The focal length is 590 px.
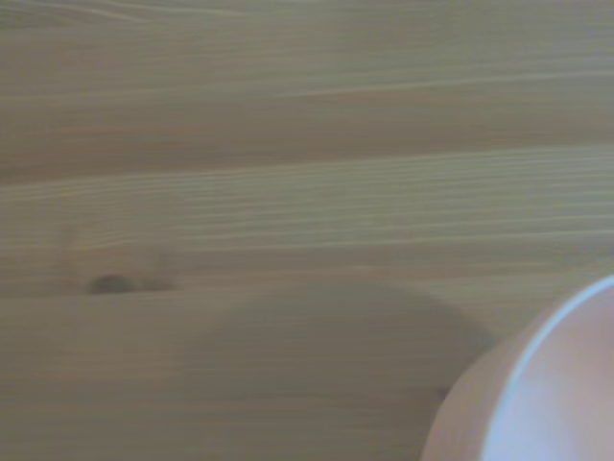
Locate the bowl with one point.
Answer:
(551, 394)

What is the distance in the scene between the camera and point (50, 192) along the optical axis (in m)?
0.28

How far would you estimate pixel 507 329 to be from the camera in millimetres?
249

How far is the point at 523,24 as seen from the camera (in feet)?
0.96

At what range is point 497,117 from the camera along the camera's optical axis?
27.6cm

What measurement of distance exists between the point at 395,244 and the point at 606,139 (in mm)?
107

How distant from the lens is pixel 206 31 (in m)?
0.30

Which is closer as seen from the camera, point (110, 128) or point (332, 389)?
point (332, 389)

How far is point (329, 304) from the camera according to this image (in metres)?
0.26

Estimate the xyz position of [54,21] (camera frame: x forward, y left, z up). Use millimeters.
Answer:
(313, 132, 112)

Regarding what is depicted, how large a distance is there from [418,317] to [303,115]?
0.11 m

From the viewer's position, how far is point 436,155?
0.27 m

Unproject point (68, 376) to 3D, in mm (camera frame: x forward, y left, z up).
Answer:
(256, 102, -62)

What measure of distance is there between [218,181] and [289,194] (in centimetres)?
3.4

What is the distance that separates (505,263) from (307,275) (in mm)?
86

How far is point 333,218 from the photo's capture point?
0.27 m
